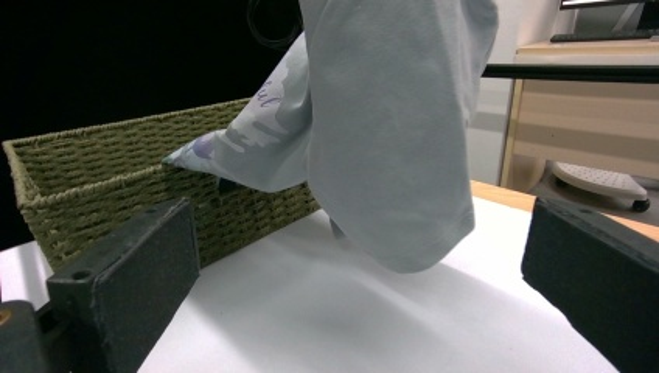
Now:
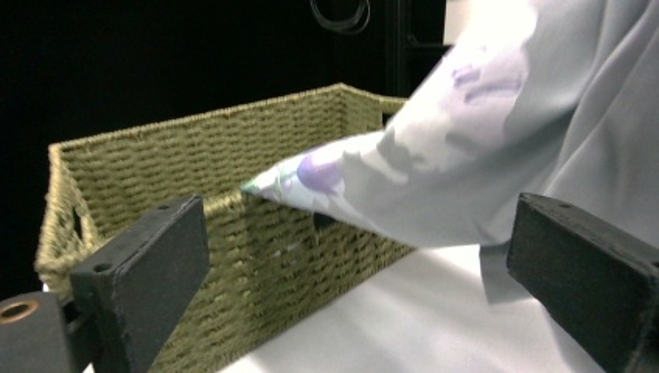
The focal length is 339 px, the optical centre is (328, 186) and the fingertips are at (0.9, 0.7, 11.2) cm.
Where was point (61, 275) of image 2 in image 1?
[35, 211]
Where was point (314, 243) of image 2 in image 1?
[219, 203]
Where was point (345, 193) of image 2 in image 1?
[215, 158]
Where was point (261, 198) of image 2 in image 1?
[175, 166]
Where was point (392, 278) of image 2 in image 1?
[285, 235]
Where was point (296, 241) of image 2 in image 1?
[205, 201]
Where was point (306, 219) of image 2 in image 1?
[212, 185]
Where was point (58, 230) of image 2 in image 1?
[26, 190]
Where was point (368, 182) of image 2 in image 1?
[224, 151]
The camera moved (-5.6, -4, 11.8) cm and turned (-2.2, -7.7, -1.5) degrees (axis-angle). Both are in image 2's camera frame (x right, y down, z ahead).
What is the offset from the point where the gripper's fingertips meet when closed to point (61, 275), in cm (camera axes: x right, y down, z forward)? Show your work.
Same point in image 1: (35, 211)
Lens distortion: small
With the camera's turn undone = (35, 211) rotated by (2.2, 7.7, 1.5) degrees = (107, 190)
Disparity in y = 190 - 275 = -85 px
Pixels from centre = 190 - 186 = 4 px
Depth = (focal length · move down - pixels from centre · move ahead) / disparity = (339 · (-4) - 4 · 11.8) / (-85) = (-1356 - 47.2) / (-85) = -1403.2 / (-85) = 16.5 cm
Right of the camera ≈ -13.2 cm
Down from the camera ≈ 4.5 cm
From the fingertips = (right, down, depth) - fingertips = (-13.2, 4.5, 16.5) - (0.9, 0.7, 11.2) = (-14.1, 3.8, 5.3) cm
Between the fingers? no
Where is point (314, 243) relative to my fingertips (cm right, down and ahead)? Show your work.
Same point in image 1: (219, 203)
Lens distortion: small
With the camera's turn undone = (219, 203) rotated by (2.2, 7.7, 1.5) degrees = (267, 187)
Disparity in y = 187 - 243 = -56 px
Pixels from centre = 187 - 186 = 1 px
Depth = (focal length · move down - pixels from centre · move ahead) / disparity = (339 · (-4) - 1 · 11.8) / (-56) = (-1356 - 11.8) / (-56) = -1367.8 / (-56) = 24.4 cm
Right of the camera = (x - centre x) · depth / focal length = (314 - 328) · 24.4 / 339 = -1.0 cm
Down from the camera = (y - centre y) · depth / focal length = (243 - 186) · 24.4 / 339 = 4.1 cm
From the fingertips = (right, down, depth) - fingertips = (-1.0, 4.1, 24.4) - (0.9, 0.7, 11.2) = (-1.9, 3.4, 13.2) cm
Between the fingers? no
